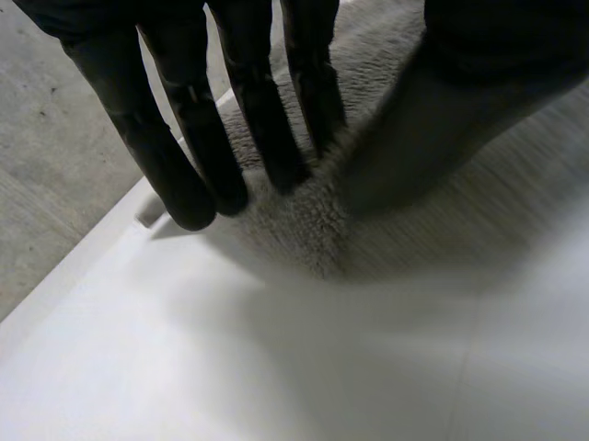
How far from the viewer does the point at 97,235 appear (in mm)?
486

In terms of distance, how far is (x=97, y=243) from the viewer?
45.9 cm

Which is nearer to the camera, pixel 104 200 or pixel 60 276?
pixel 60 276

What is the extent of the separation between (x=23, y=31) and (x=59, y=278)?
1.103 feet

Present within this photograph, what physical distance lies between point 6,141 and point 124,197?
0.515 feet

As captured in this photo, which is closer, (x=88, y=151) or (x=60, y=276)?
(x=60, y=276)

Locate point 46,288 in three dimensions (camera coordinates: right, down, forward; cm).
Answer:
(-30.8, 8.1, 44.3)

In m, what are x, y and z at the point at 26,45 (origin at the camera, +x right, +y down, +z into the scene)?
(-0.361, -0.240, 0.481)

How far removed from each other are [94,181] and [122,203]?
0.187ft

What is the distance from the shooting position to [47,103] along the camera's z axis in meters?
0.495

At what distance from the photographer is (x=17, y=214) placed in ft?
1.524

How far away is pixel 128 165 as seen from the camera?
57.0cm

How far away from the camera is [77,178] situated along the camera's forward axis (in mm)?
517

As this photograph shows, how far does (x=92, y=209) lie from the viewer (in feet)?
1.734

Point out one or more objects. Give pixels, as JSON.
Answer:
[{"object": "fluffy towel", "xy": [304, 229]}]

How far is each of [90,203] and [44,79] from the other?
179 millimetres

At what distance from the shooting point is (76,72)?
1.718 feet
